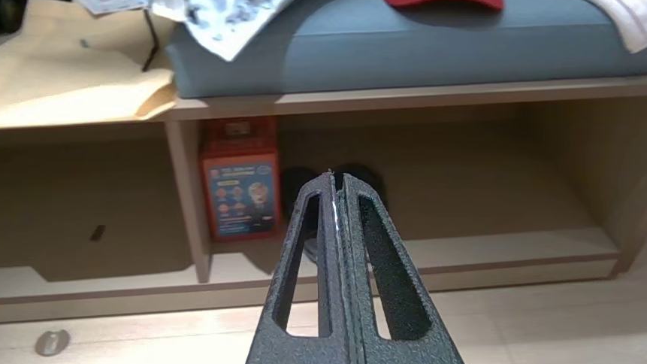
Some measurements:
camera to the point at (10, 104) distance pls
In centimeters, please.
61.8 centimeters
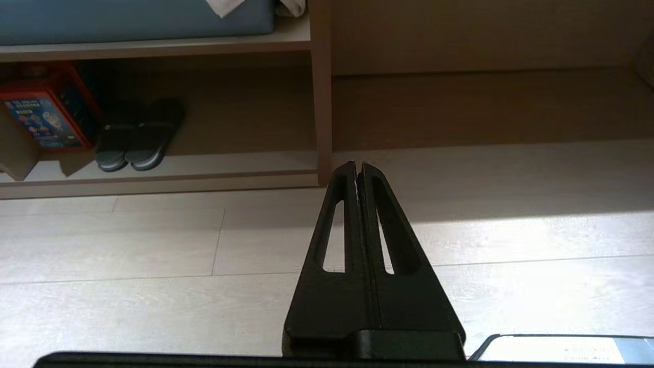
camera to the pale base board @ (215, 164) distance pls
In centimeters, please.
89.9 centimeters
